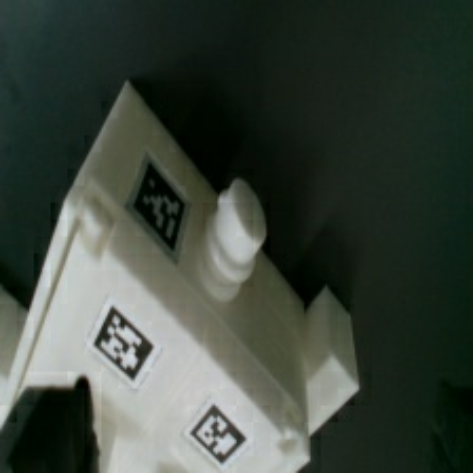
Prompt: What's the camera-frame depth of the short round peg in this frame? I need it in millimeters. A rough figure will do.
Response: The short round peg is at a depth of 140 millimeters.

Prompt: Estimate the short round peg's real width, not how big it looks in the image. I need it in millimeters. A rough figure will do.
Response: The breadth of the short round peg is about 24 millimeters.

